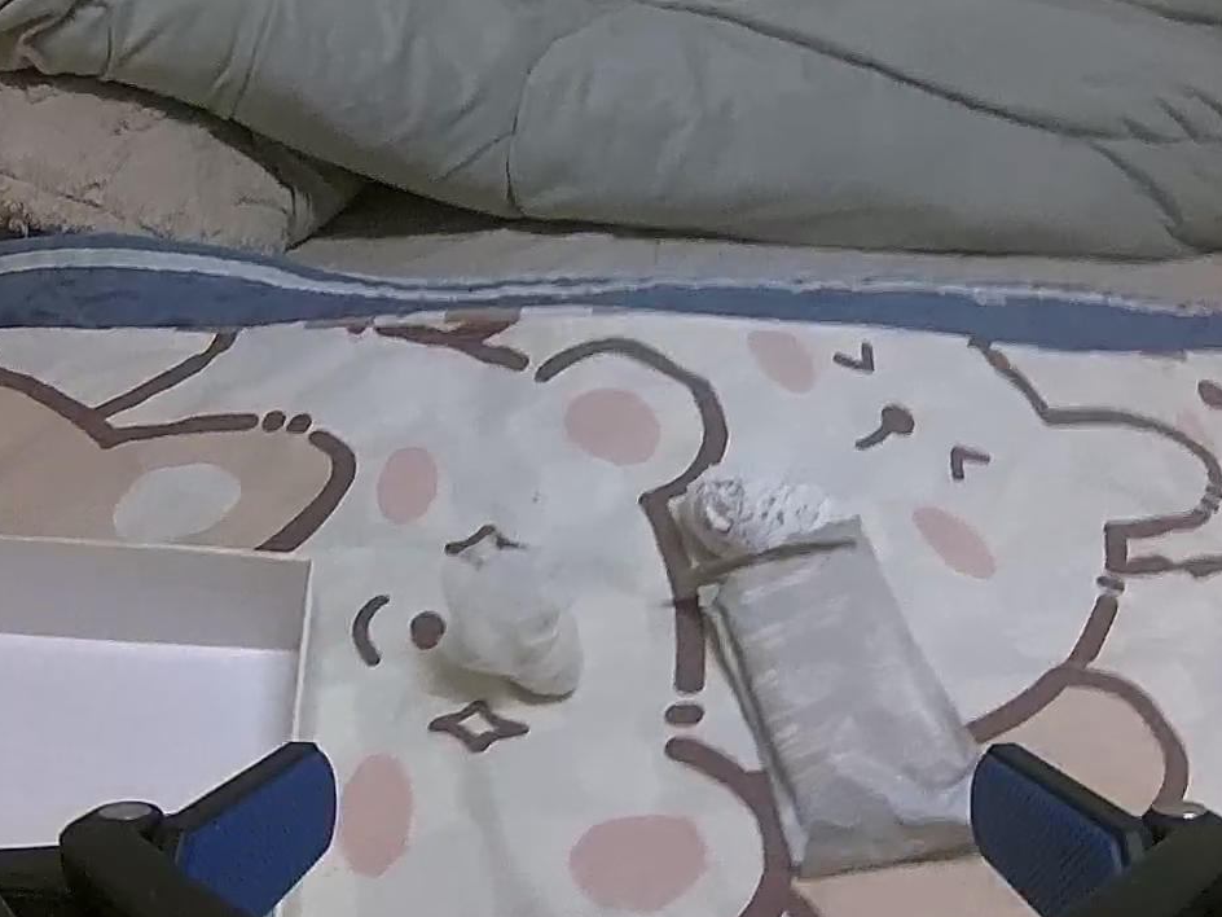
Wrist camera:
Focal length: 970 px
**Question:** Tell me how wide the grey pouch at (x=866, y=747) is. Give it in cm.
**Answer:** Maybe 7.0 centimeters.

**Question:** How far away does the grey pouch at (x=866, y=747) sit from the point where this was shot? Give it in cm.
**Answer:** 33.8 centimeters.

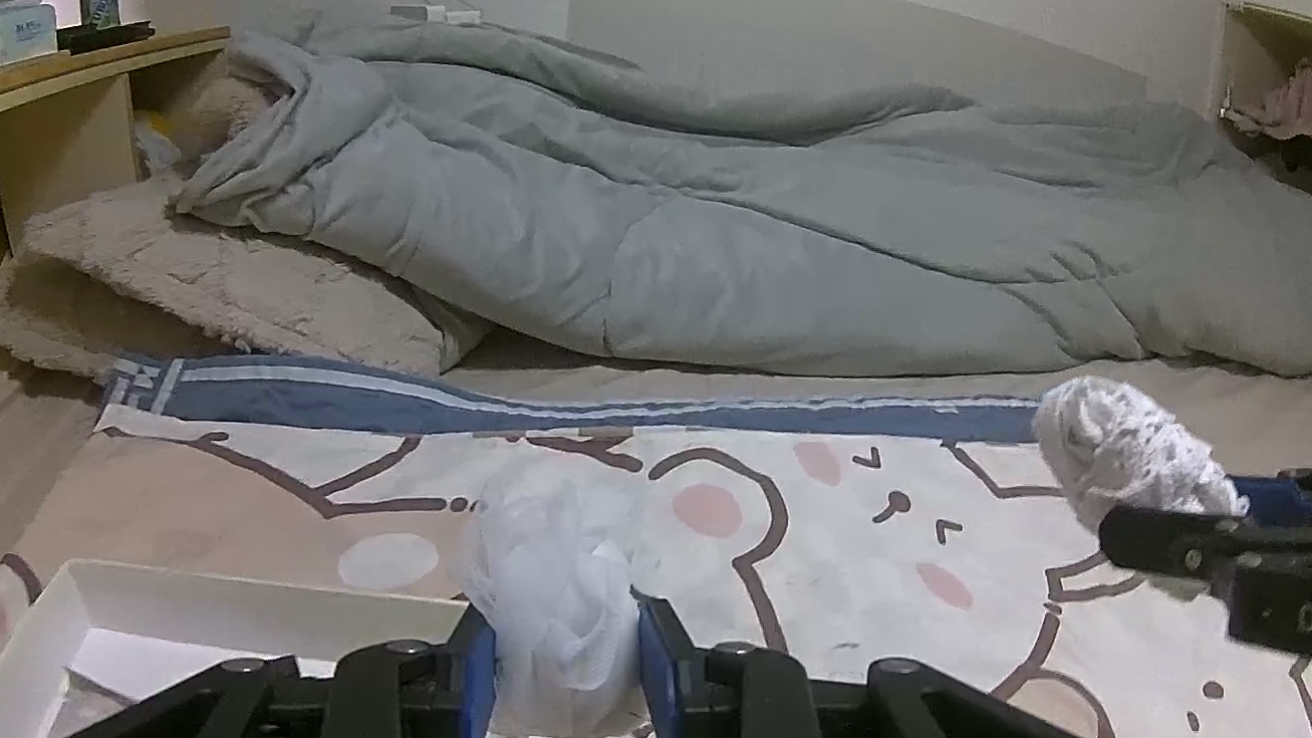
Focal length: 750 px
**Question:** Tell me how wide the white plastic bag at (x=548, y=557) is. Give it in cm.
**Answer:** Maybe 2.9 centimeters.

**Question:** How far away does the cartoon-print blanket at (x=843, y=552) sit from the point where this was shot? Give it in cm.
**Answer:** 48.7 centimeters.

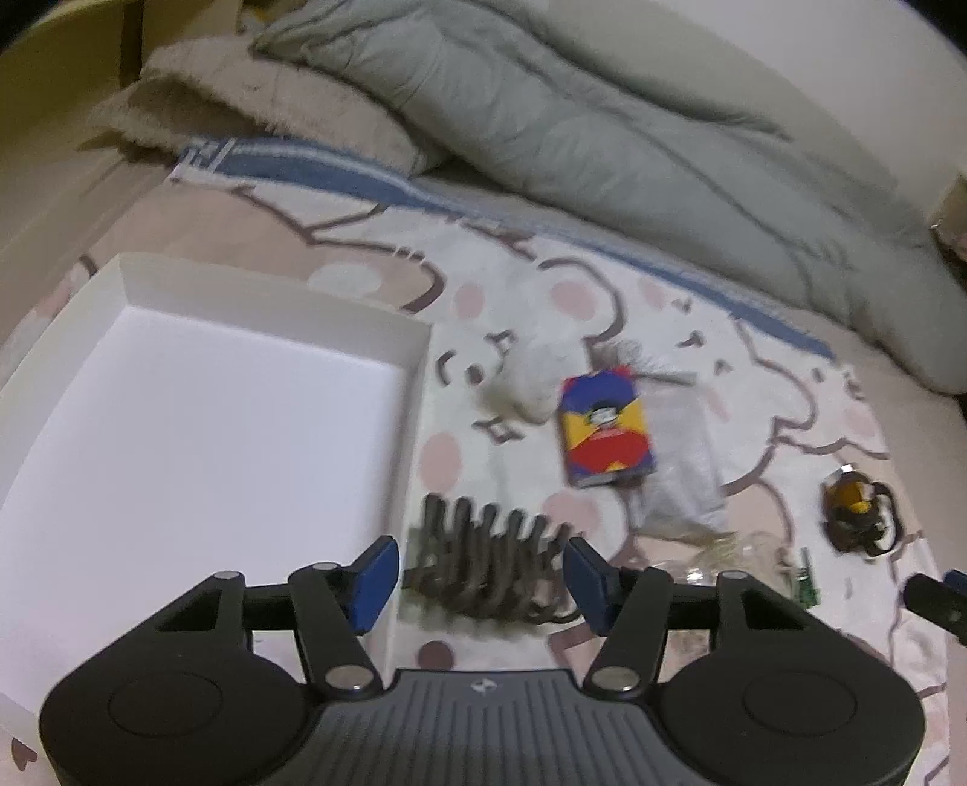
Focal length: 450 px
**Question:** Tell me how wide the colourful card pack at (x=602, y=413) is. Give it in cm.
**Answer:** Maybe 6.3 centimeters.

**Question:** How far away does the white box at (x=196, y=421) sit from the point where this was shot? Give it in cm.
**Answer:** 25.6 centimeters.

